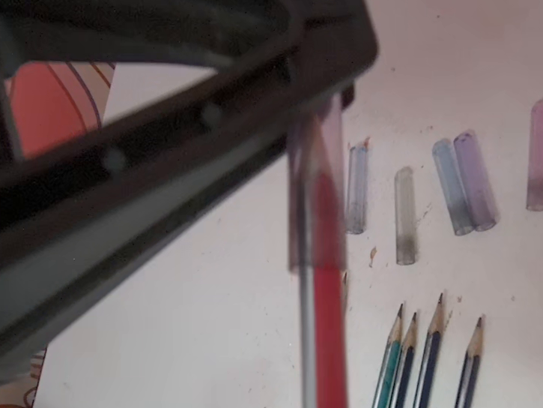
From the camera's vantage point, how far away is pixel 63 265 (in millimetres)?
74

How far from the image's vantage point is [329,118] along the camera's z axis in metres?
0.09

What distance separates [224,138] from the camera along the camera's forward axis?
85mm

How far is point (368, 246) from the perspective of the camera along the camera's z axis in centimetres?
28.6

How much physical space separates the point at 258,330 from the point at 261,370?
0.081ft

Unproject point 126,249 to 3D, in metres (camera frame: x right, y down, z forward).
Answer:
(-0.022, 0.007, 0.082)

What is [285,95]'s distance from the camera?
91 mm

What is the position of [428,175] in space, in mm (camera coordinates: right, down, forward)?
(86, -14, 273)

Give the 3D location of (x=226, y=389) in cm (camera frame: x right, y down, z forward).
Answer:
(-2.9, 11.6, 32.8)

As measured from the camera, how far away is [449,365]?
9.17 inches

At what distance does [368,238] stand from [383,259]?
17 mm

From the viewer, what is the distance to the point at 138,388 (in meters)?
0.39

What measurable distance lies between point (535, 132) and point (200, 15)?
0.20 m

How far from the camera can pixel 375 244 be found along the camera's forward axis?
284 millimetres

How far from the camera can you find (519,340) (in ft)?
0.70
